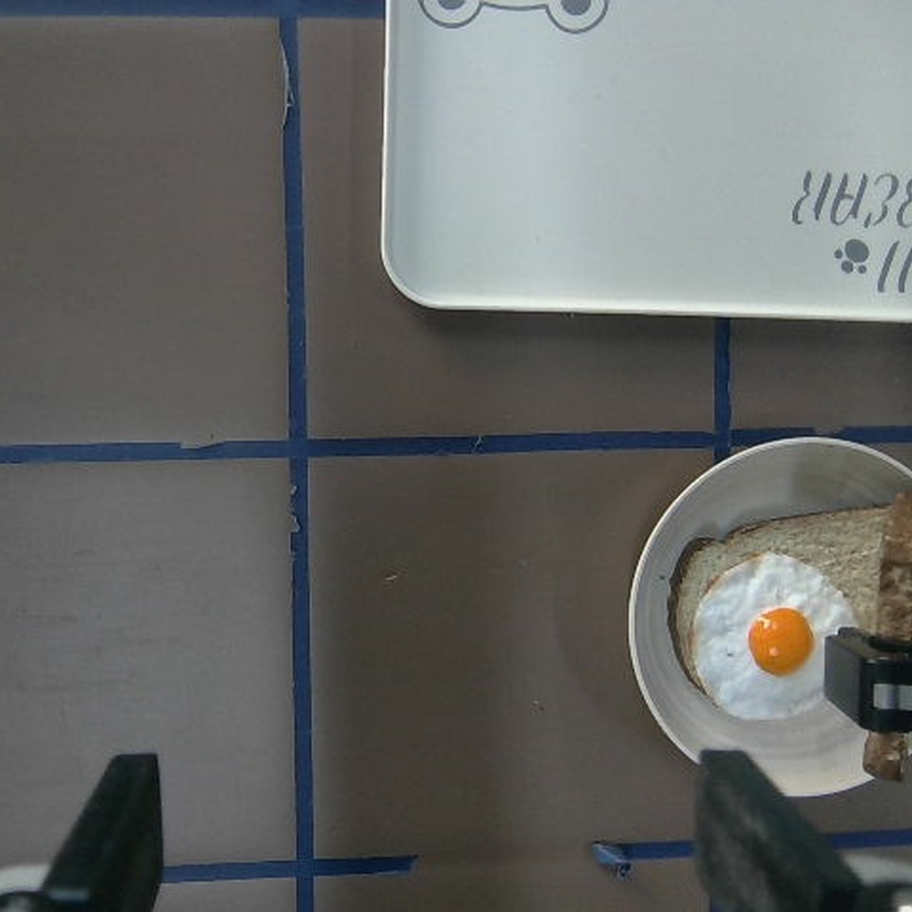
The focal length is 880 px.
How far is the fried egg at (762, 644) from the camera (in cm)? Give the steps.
Actual span ~ 9.0 cm
Edges: (733, 712), (799, 561)
Apparent span = sqrt((799 - 733)**2 + (712 - 561)**2) = 165 px
Depth = focal length * actual span / apparent span = 880 * 9.0 / 165 = 48.0 cm
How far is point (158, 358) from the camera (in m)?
0.479
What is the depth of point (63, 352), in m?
0.477
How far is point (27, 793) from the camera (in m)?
0.487
